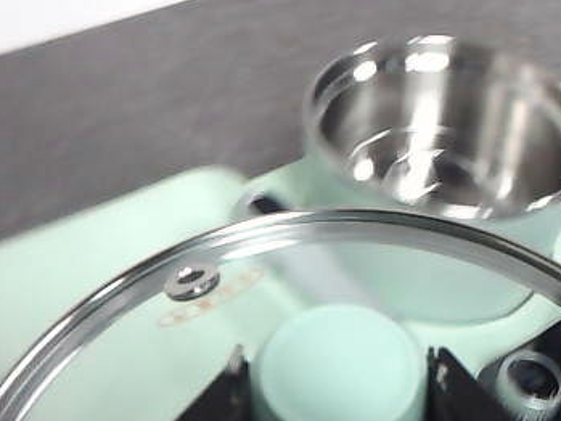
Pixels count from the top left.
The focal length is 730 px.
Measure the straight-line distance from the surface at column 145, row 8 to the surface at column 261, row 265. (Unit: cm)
43.1

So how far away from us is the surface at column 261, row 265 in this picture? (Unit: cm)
38.2

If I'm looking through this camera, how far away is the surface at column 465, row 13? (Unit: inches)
28.9

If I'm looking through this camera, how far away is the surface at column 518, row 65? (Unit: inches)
16.8

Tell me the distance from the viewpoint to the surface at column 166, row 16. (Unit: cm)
72.2

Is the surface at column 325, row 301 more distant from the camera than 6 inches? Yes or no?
yes

